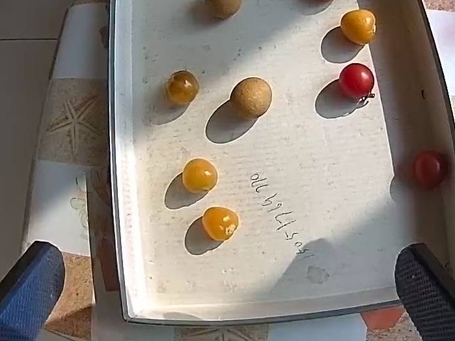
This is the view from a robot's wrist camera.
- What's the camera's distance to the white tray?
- Roughly 247 mm
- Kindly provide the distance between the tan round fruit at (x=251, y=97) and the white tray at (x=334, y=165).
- Roughly 68 mm
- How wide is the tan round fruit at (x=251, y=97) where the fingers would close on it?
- Roughly 24 mm
